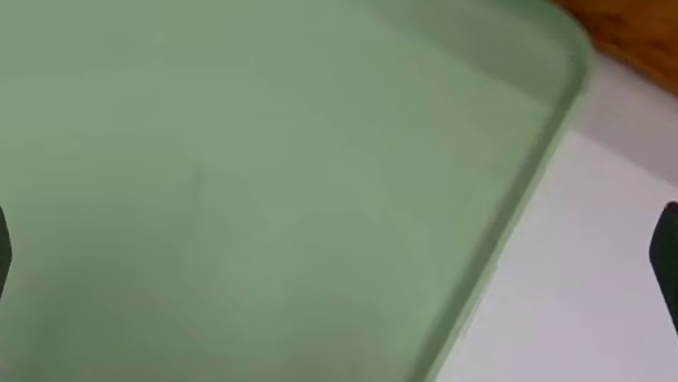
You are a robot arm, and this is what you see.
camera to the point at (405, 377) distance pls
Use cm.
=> I'd estimate 28.7 centimetres.
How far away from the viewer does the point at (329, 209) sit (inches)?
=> I'd say 12.4 inches.
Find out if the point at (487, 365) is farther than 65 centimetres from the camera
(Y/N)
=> N
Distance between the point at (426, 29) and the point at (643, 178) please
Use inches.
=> Looks like 4.2 inches.
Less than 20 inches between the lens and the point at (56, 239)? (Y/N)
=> Y
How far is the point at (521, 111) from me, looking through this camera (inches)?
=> It's about 14.1 inches away.
